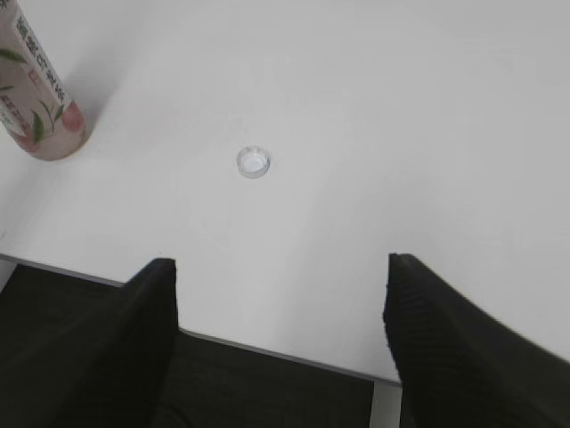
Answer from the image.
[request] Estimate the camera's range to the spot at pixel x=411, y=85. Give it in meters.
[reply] 0.468 meters.
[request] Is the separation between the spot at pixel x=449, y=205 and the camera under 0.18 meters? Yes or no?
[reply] No.
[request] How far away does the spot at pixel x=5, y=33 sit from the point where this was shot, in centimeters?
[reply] 31.0 centimeters.
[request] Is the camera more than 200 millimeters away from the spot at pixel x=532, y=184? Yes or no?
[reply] Yes.
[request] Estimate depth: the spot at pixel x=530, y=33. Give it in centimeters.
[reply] 50.6 centimeters.
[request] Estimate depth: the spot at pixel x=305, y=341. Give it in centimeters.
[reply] 33.4 centimeters.
